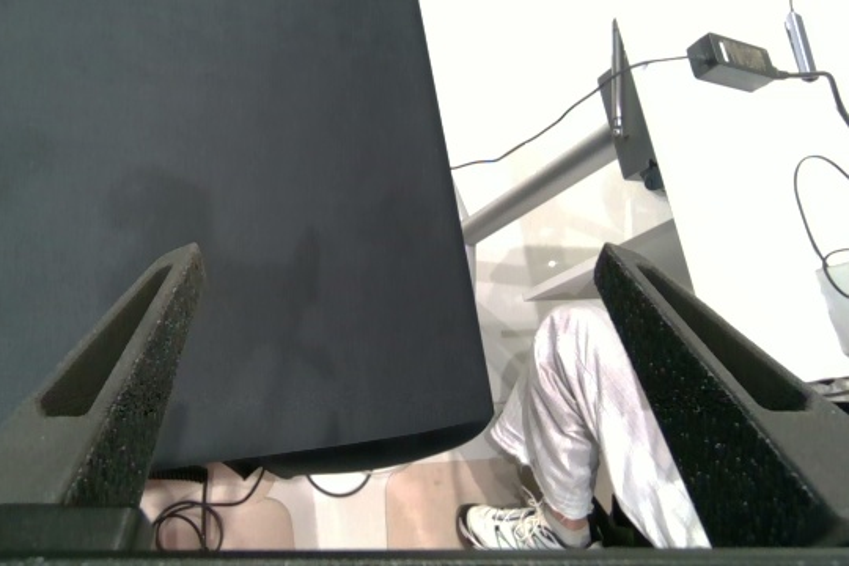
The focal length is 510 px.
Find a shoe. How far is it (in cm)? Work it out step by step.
Pixel: (494, 527)
Edges: (458, 522), (544, 522)
Size in the image = 544 - 458 = 86 px
Physical size ≈ 17.7 cm
Depth = focal length × physical size / size in the image = 510 × 17.7 / 86 = 105.0 cm
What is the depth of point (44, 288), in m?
0.307
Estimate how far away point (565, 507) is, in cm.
88.6
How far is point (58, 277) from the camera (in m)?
0.311
